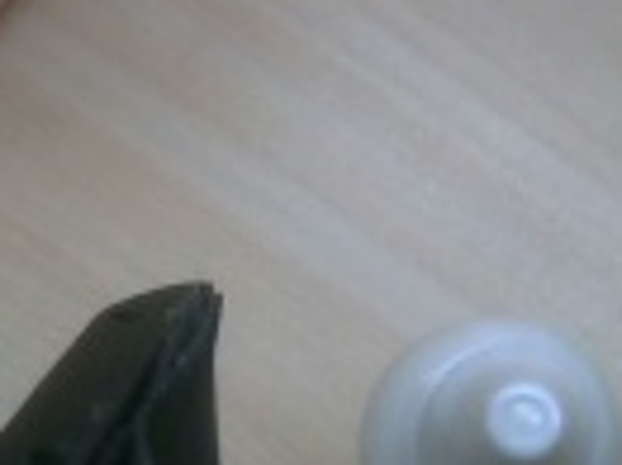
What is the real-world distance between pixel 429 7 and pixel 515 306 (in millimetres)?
57

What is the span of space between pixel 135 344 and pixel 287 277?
9.1cm

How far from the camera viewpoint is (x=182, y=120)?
0.19 meters

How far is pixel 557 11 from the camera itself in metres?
0.19

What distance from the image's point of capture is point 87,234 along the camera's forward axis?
0.608 feet

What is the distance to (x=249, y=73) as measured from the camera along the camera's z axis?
0.623 ft

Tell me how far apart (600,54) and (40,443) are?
0.14 metres

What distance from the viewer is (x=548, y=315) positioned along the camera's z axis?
0.17 metres

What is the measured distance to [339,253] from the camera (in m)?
0.18

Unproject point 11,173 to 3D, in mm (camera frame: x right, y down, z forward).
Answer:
(-53, -10, 190)

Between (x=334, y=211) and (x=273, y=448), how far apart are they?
0.04m

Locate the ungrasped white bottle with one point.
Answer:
[491,448]

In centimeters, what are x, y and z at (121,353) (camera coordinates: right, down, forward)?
(-1.6, 1.0, 8.8)

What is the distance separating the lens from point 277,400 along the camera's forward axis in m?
0.17

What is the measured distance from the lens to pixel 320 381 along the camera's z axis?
17.4 centimetres
